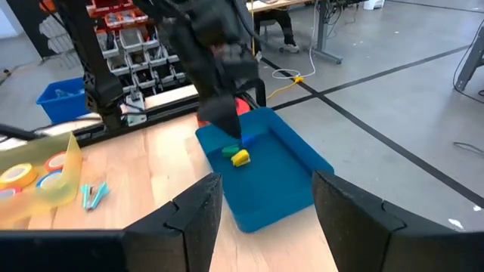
[INFO] the tray at (268, 193) camera range: 47.0 centimeters
[INFO] alignment offset from the tool axis to the tray at (268, 193): 3.7 centimeters to the right; 21.0 centimeters down
